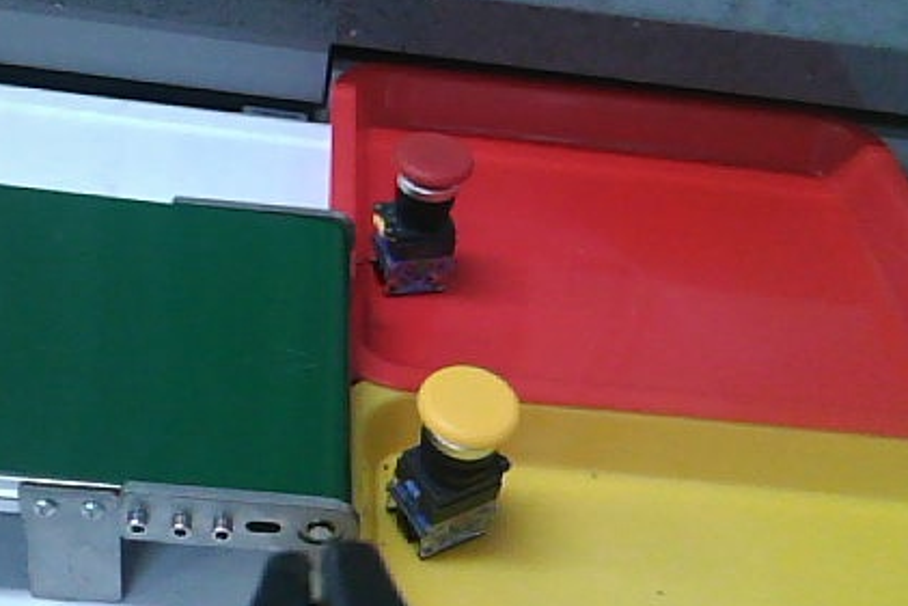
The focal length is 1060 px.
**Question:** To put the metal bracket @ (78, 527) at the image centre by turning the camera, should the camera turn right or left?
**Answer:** left

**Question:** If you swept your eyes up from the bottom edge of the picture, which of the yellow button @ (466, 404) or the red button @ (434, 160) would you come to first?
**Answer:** the yellow button

